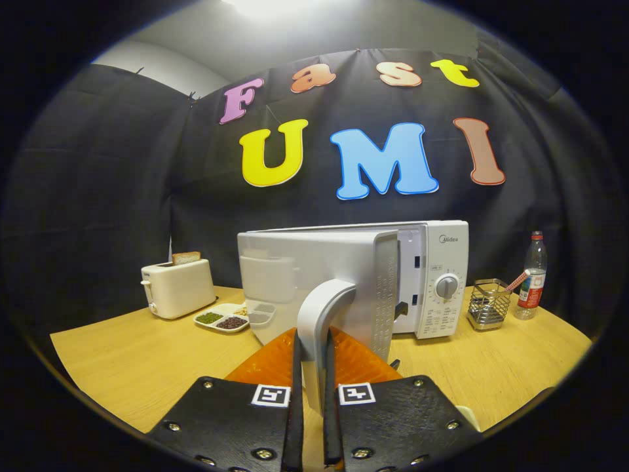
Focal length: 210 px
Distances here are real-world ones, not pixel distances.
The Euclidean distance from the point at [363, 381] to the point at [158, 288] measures 21.8 inches.
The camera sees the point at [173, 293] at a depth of 18.1 inches.
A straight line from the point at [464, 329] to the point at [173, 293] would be 27.5 inches long.
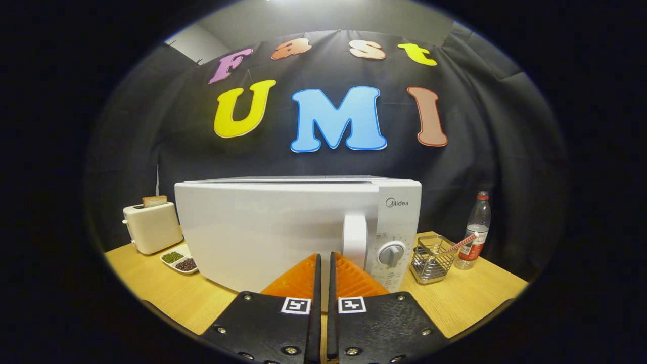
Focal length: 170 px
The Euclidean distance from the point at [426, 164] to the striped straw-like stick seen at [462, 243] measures 15.0 inches.
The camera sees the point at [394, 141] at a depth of 20.4 inches.
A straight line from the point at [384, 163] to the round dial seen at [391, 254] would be 16.0 inches long.
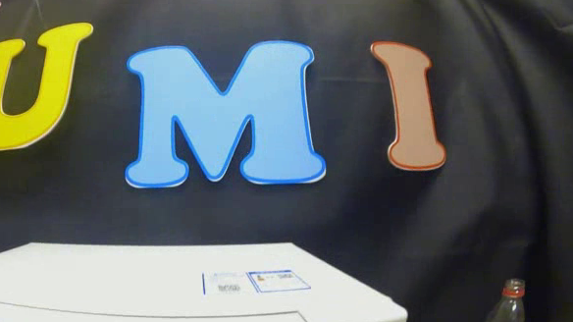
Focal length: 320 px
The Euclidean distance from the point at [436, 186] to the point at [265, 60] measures 16.2 inches.
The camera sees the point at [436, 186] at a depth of 22.9 inches.
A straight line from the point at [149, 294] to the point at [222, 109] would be 15.3 inches long.
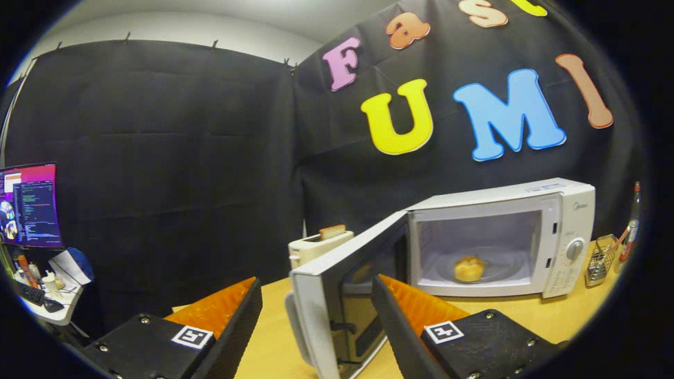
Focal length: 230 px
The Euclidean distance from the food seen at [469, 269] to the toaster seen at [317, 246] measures 15.4 inches.
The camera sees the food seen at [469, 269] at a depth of 15.5 inches.
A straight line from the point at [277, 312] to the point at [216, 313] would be 18.5 inches long.
